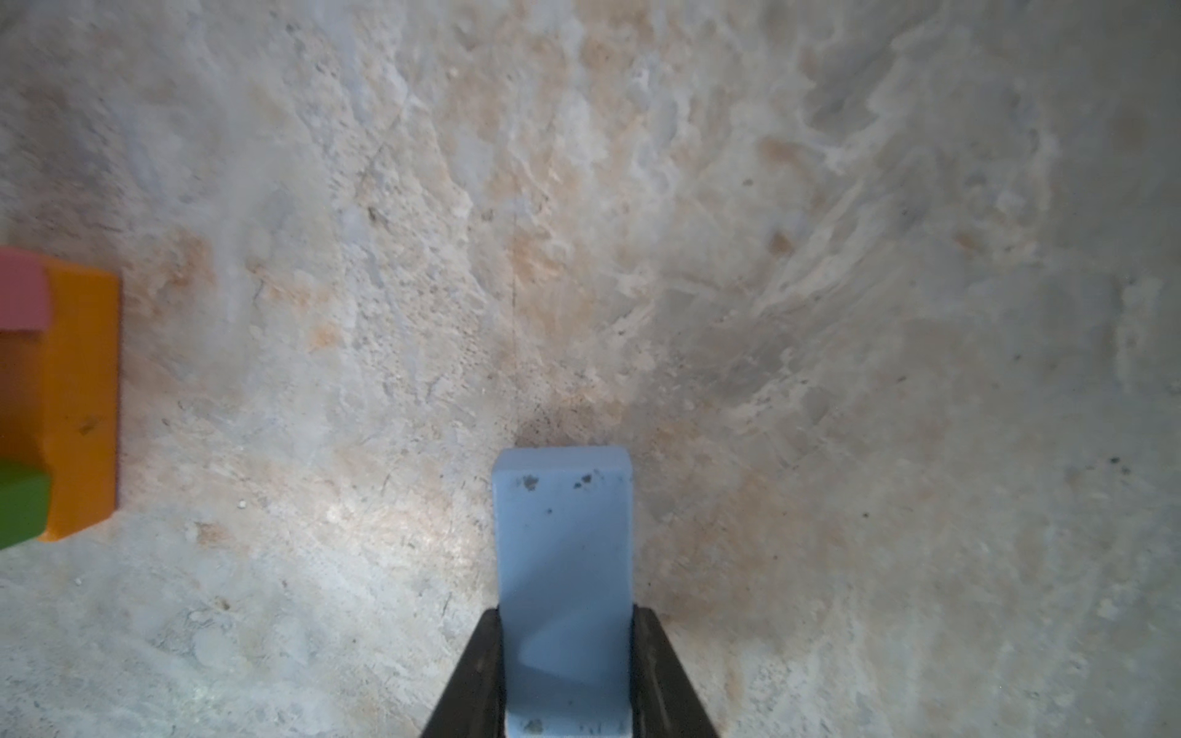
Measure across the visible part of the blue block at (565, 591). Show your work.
Actual span ≈ 2.7 cm
Opposite edges: (499, 593), (632, 590)
Span in the image = sqrt((632 - 499)^2 + (593 - 590)^2) = 133 px
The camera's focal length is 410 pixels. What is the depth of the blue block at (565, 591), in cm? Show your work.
Distance = focal length * actual span / span in the image = 410 * 2.7 / 133 = 8.3 cm
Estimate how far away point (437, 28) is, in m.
0.09
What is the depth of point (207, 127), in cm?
9.0
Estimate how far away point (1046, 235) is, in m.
0.09
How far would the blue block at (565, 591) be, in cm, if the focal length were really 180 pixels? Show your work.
Distance = focal length * actual span / span in the image = 180 * 2.7 / 133 = 3.7 cm
